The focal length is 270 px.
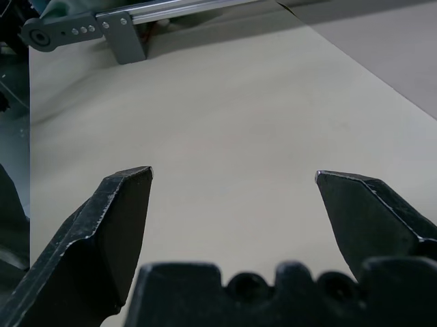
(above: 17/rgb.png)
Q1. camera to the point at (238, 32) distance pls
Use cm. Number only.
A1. 39.0

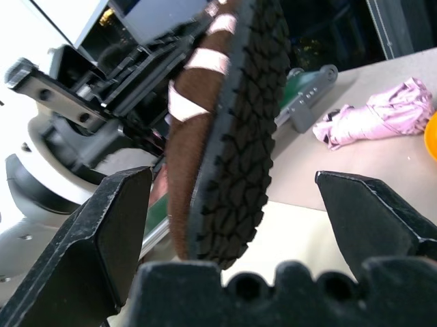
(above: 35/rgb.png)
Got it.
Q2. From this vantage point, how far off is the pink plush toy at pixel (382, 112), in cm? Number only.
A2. 34.9

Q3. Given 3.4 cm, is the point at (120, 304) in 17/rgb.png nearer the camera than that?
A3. No

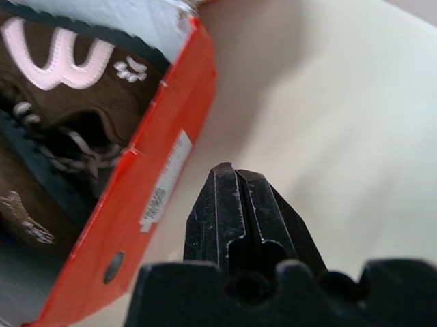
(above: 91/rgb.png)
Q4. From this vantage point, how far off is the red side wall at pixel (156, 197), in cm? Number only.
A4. 14.6

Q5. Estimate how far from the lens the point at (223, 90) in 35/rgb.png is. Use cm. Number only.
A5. 11.5

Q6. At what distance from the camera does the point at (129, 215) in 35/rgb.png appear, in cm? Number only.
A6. 7.7

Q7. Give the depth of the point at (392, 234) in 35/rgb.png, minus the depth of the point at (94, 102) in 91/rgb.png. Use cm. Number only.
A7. -8.5

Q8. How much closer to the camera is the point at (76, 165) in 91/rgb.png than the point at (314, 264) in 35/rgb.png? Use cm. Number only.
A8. 12.9

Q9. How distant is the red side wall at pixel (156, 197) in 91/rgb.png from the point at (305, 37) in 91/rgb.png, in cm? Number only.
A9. 14.5

